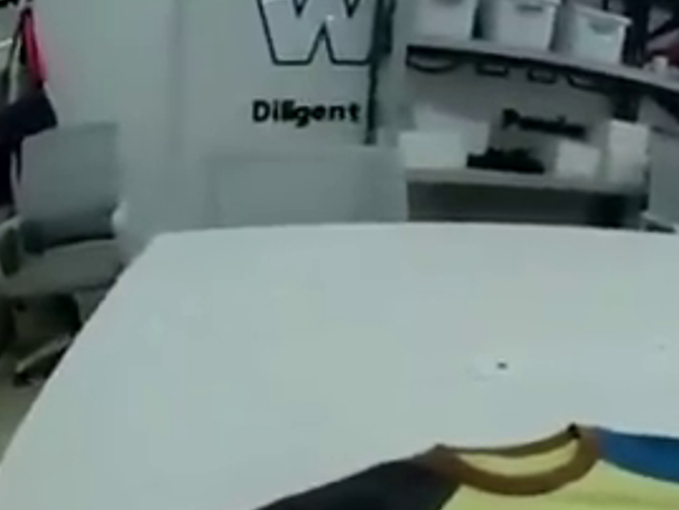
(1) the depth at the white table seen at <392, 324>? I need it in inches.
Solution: It's roughly 24.4 inches from the lens.
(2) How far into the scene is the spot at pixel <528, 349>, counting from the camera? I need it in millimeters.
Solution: Close to 549 millimeters.
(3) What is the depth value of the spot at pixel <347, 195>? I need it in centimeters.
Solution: Close to 116.5 centimeters.
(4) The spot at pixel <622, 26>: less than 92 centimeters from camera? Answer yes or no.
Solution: no
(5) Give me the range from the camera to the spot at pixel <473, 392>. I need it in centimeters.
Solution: Roughly 47.1 centimeters from the viewpoint.
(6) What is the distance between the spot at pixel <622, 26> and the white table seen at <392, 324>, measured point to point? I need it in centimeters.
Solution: 225.5 centimeters
